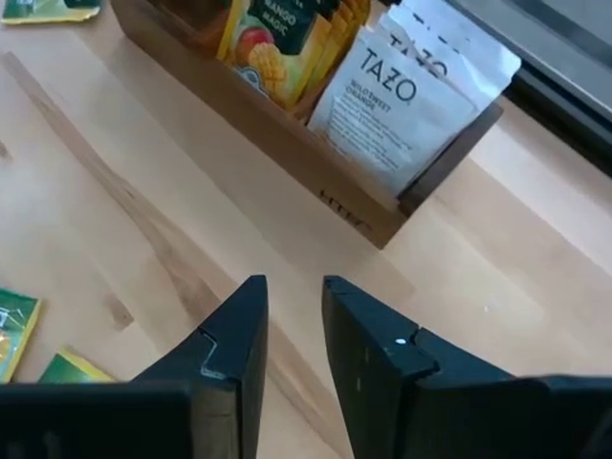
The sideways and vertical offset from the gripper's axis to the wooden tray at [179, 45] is six centimetres to the left and seven centimetres up.
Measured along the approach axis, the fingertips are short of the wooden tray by eighteen centimetres.
